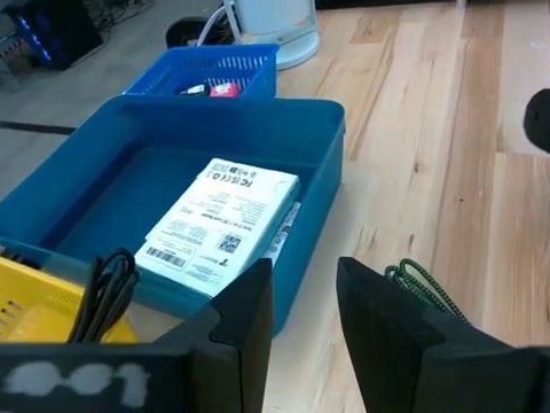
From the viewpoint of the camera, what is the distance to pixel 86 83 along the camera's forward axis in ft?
8.55

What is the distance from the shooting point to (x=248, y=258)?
250 mm

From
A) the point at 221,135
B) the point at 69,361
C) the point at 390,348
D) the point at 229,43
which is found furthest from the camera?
the point at 229,43

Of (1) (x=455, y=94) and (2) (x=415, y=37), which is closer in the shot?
(1) (x=455, y=94)

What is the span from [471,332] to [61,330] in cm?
30.4

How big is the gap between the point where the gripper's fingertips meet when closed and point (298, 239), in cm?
12.6

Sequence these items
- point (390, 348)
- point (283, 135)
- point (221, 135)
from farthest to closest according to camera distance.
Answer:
1. point (221, 135)
2. point (283, 135)
3. point (390, 348)

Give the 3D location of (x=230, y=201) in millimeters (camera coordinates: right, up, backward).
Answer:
(-34, 4, -287)

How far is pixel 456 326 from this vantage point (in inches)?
2.60

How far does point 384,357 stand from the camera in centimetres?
7.3

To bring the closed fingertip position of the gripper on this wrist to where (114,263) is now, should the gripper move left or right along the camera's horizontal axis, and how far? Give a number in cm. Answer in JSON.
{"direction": "left", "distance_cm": 10.1}

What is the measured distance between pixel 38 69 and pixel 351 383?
362.1cm

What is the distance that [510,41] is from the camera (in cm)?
40.4

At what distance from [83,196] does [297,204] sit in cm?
21.8

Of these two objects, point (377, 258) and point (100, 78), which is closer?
point (377, 258)

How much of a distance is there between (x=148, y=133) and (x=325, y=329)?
0.29 m

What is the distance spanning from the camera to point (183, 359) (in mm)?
35

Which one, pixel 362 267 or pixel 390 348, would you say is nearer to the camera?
pixel 390 348

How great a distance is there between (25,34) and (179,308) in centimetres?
327.0

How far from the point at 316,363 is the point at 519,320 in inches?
4.87

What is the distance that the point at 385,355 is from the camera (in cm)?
7.3

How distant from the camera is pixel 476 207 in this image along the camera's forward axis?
0.28 meters

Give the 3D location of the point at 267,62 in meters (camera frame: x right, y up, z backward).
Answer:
(-0.008, 0.147, -0.381)

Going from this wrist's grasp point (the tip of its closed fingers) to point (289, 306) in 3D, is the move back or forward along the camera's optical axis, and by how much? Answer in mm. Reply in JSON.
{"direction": "forward", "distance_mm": 141}

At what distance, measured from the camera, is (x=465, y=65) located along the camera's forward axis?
393mm

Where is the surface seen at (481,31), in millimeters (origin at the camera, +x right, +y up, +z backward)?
(240, 203, -430)

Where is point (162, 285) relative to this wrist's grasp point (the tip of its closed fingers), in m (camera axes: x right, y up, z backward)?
(-0.086, -0.033, -0.141)
